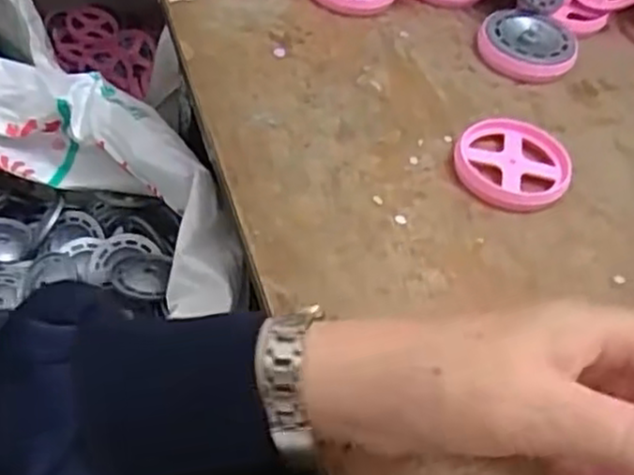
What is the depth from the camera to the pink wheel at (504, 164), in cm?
42.7
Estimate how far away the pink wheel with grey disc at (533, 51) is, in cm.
49.5
